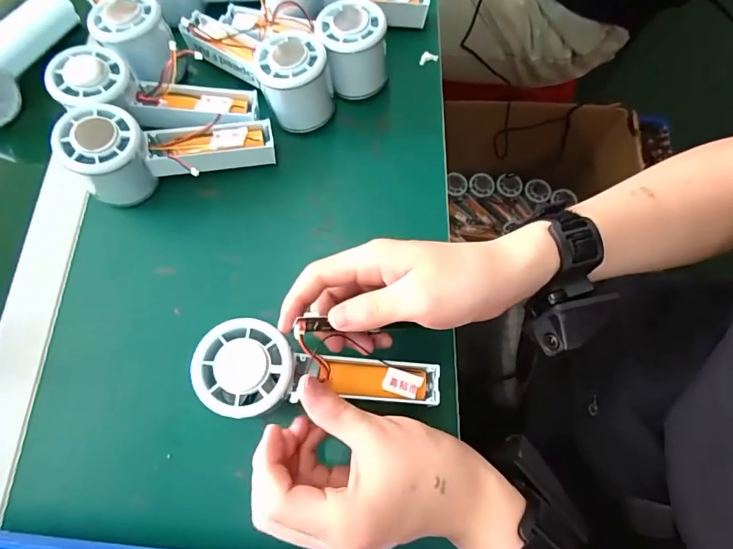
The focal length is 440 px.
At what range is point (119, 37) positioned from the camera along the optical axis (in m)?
0.35

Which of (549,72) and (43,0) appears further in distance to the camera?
(549,72)

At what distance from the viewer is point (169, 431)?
0.30 metres

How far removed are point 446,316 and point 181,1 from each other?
0.38m

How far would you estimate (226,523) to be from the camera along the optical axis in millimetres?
283

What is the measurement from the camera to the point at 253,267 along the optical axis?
0.34 meters

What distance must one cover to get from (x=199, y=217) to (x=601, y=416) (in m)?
0.35

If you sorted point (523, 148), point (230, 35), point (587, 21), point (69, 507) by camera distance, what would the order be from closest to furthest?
point (69, 507) → point (230, 35) → point (587, 21) → point (523, 148)

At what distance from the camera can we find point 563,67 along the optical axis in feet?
2.31

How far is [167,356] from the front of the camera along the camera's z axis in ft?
1.06

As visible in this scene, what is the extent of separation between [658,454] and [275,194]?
0.34 meters

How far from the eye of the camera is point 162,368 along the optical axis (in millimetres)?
319

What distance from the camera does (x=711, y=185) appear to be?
0.31 m

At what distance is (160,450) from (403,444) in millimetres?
173

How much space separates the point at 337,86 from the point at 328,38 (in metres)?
0.04

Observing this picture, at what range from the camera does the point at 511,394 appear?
0.40 m

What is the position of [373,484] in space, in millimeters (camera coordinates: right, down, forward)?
(4, 106, 223)

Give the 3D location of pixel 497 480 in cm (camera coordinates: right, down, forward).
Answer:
(7.4, 11.7, 25.1)

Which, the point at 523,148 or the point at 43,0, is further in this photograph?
the point at 523,148

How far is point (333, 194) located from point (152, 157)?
142mm

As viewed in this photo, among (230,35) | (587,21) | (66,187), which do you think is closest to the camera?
(66,187)

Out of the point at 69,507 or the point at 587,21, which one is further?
the point at 587,21

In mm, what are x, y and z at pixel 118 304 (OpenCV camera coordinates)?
(-185, 23, 331)
